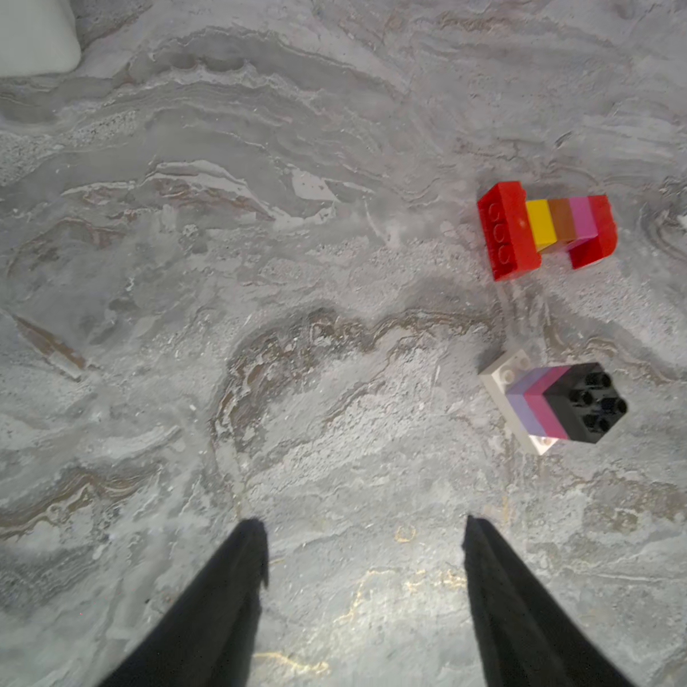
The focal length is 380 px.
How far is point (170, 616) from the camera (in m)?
0.067
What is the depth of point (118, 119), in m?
0.253
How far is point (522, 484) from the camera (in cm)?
28.2
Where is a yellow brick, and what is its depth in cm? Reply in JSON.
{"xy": [537, 206], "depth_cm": 28.8}
